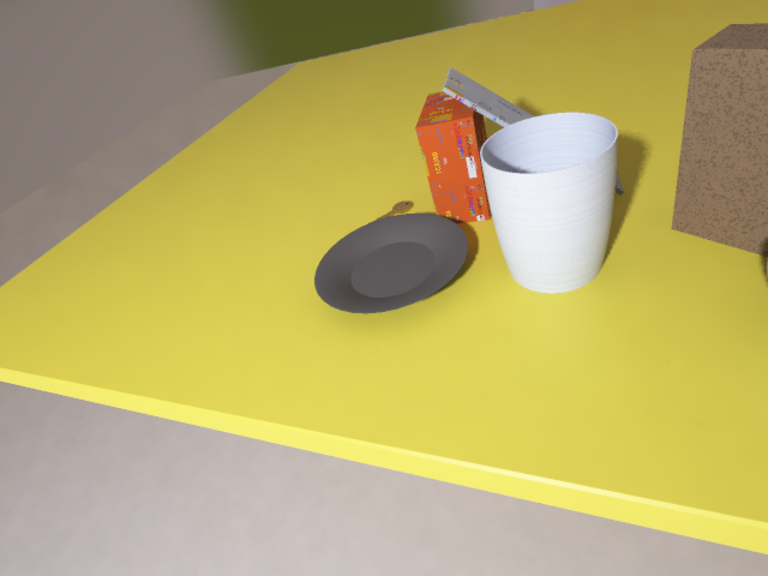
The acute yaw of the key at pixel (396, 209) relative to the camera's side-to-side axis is 20°.
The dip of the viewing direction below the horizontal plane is 37°.
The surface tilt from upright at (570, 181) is 0°.
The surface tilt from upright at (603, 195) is 2°.
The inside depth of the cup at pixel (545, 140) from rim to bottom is 10.7 centimeters.
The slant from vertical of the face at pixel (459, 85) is 49°.
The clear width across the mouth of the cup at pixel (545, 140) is 8.7 centimeters.
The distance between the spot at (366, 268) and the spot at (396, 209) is 10.4 centimeters.
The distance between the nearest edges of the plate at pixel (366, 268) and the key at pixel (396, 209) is 2.2 centimeters.
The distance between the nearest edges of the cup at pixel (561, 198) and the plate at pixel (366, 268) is 3.1 centimeters.
